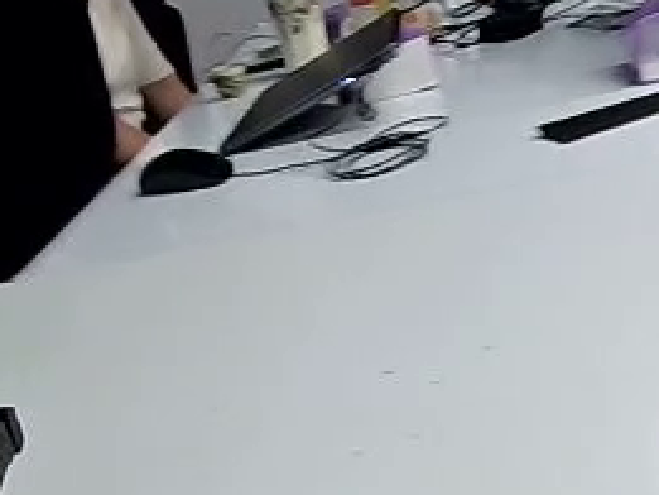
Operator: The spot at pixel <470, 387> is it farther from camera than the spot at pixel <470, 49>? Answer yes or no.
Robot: no
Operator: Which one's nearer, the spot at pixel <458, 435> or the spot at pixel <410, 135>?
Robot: the spot at pixel <458, 435>
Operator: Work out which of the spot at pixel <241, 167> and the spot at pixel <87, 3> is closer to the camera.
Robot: the spot at pixel <241, 167>
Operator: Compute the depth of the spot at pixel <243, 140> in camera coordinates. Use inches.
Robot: about 36.4 in
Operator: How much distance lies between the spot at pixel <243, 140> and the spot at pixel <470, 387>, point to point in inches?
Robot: about 24.2 in
